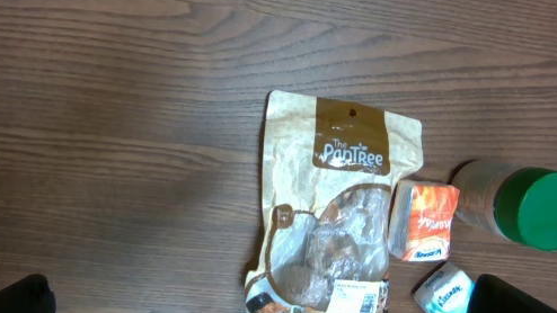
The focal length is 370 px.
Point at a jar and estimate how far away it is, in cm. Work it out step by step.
Position in the image: (527, 203)
Edge pixels: (513, 240), (527, 167)
Apparent size = √((527 − 513)² + (240 − 167)²) = 74 px
Actual size ≈ 6.2 cm
Distance from the camera = focal length × actual size / apparent size = 370 × 6.2 / 74 = 31.0 cm
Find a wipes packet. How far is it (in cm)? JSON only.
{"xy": [442, 295], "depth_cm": 35.6}
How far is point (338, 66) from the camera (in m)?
0.337
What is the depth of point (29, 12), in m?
0.301
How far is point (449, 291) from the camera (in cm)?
35.5
